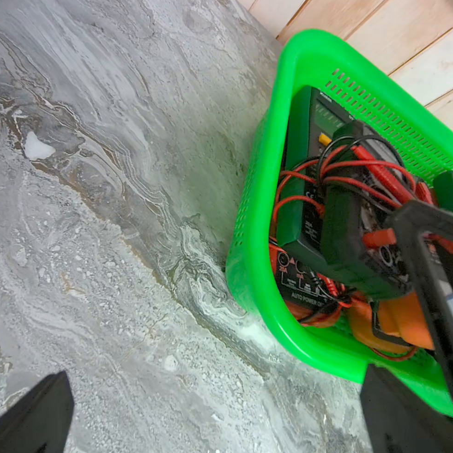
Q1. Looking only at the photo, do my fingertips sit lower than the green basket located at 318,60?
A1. Yes.

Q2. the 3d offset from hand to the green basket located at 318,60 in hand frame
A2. Right: 9.2 centimeters, up: 7.2 centimeters, forward: 24.5 centimeters.

